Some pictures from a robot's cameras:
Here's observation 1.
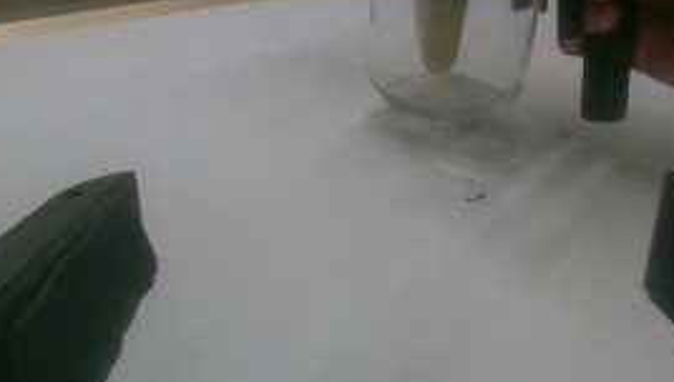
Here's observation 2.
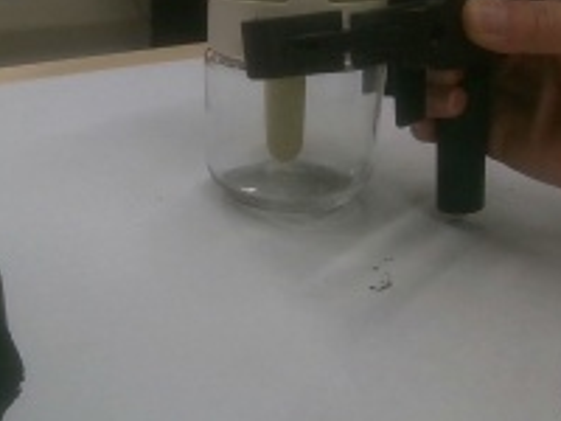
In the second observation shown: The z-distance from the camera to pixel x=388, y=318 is 24.4 cm.
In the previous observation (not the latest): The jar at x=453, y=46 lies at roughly 25.8 cm from the camera.
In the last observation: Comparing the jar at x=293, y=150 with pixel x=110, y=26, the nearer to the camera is the jar at x=293, y=150.
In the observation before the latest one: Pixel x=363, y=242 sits 22.8 cm from the camera.
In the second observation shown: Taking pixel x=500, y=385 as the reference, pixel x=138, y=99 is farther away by 20.5 cm.
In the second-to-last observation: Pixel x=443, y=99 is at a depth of 27.5 cm.
